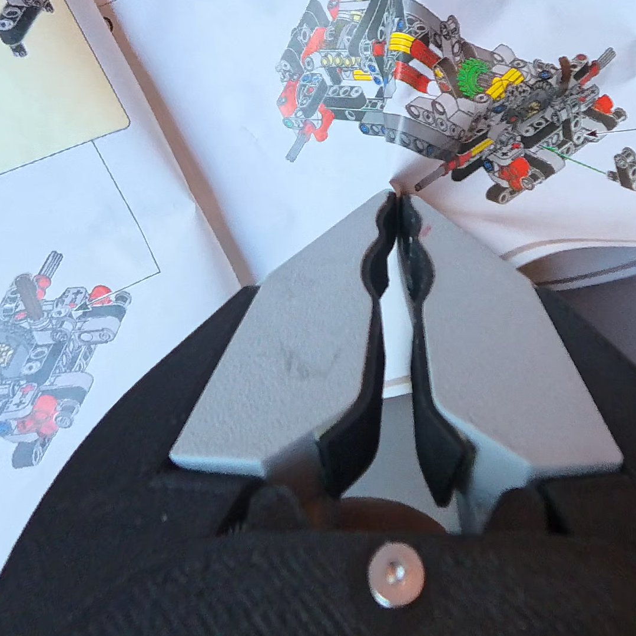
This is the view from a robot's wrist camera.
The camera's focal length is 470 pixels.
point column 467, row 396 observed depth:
7 centimeters.
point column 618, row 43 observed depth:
13 centimeters.
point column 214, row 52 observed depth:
16 centimeters.
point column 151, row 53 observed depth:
16 centimeters.
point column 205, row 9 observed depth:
16 centimeters.
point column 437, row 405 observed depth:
7 centimeters.
